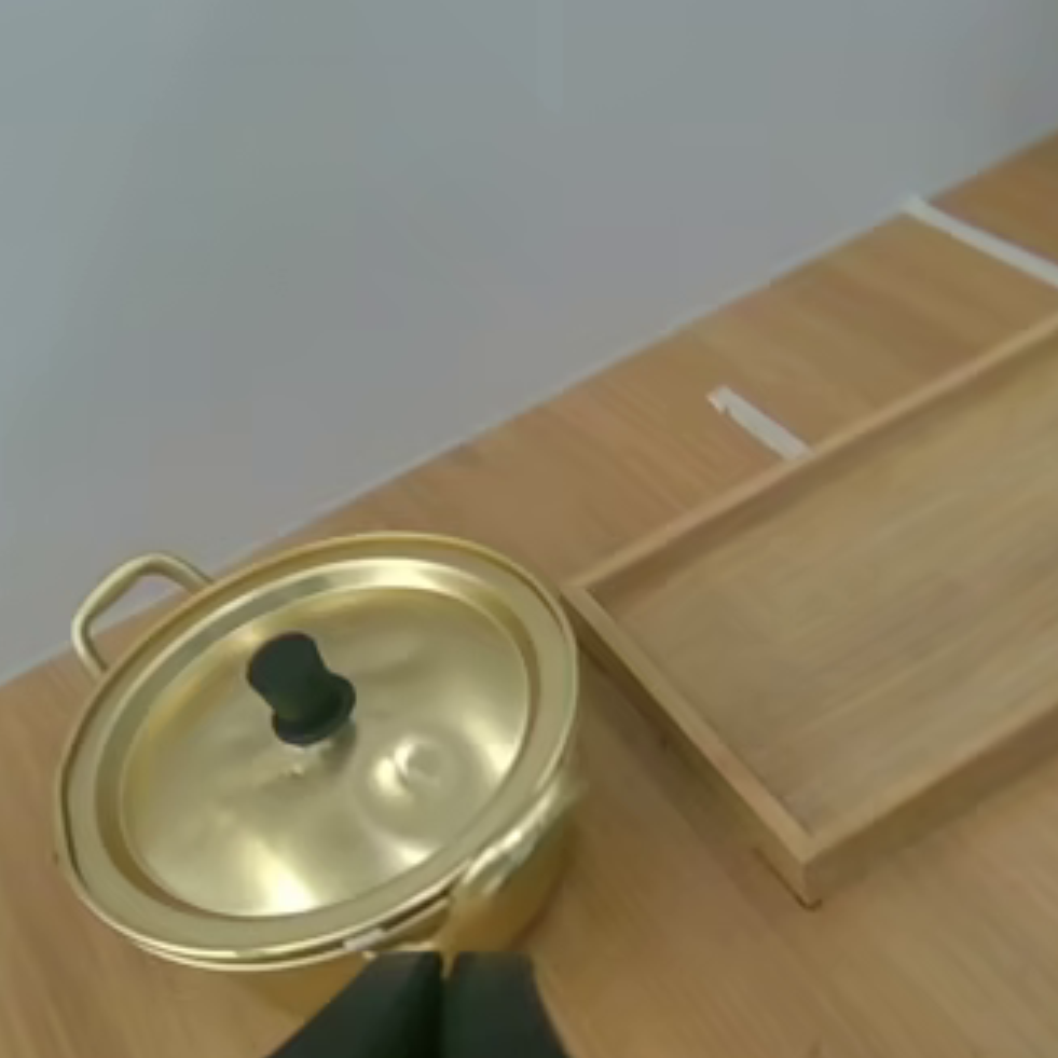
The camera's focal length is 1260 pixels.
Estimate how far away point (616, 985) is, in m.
0.39
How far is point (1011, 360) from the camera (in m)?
0.52
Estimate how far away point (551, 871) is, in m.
0.40
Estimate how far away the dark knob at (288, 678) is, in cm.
37.9
